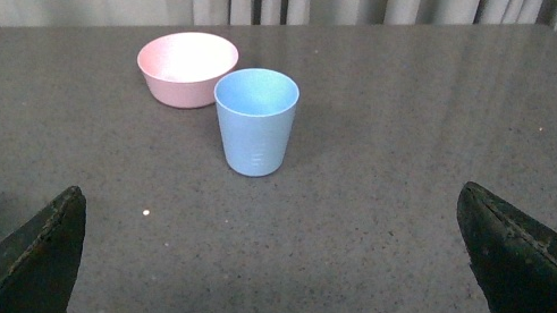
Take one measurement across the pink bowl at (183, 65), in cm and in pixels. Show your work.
Real size ≈ 11.1 cm
Edges: (141, 69), (231, 69)
Apparent size = 231 − 141 = 90 px
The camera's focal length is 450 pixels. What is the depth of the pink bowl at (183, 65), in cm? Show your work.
Distance = focal length × real size / apparent size = 450 × 11.1 / 90 = 55.5 cm
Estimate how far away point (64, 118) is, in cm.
51.9
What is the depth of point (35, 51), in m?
0.666
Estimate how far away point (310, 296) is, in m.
0.328
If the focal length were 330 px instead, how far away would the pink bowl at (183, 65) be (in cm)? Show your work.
Distance = focal length × real size / apparent size = 330 × 11.1 / 90 = 40.7 cm
